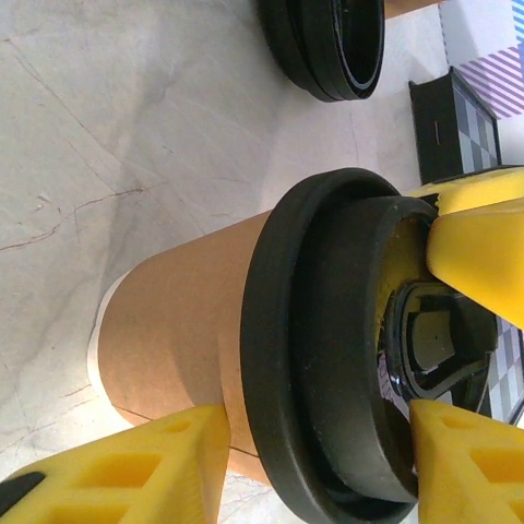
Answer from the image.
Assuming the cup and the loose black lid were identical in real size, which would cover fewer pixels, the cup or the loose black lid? The loose black lid.
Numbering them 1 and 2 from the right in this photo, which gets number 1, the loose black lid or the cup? The loose black lid.
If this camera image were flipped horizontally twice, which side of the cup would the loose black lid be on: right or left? Right.
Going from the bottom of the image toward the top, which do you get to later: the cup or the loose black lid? The loose black lid.
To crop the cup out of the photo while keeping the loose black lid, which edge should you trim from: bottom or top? Bottom.
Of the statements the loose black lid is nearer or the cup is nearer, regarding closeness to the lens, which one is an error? The loose black lid is nearer.
